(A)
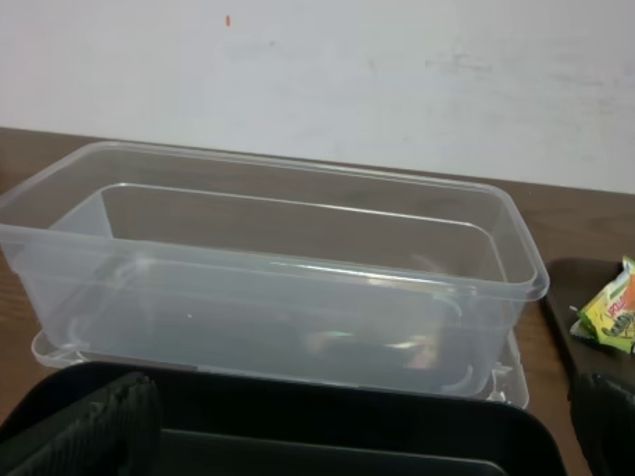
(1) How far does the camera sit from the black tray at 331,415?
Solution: 9.8 in
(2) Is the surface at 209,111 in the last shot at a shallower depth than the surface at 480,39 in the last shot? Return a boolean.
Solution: false
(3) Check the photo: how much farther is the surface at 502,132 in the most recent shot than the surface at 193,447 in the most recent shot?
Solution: 11.8 in
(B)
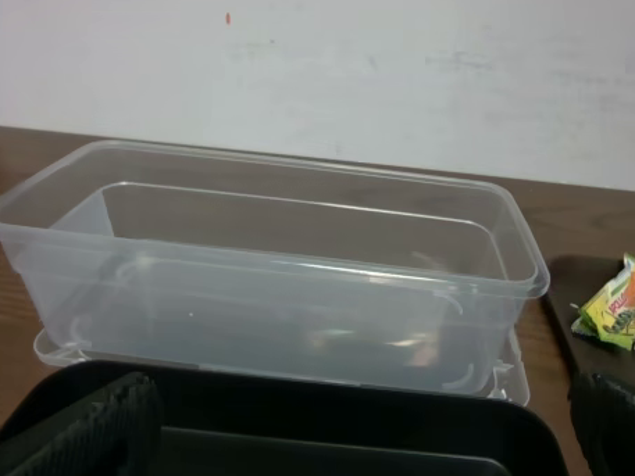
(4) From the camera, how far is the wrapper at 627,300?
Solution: 13.6 in
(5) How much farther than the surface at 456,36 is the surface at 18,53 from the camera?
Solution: 3.7 in
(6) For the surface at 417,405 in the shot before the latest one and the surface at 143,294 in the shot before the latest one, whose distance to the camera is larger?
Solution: the surface at 143,294 in the shot before the latest one
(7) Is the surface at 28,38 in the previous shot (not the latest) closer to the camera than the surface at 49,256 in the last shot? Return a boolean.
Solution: false
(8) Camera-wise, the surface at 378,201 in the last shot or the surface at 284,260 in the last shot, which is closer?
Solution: the surface at 284,260 in the last shot
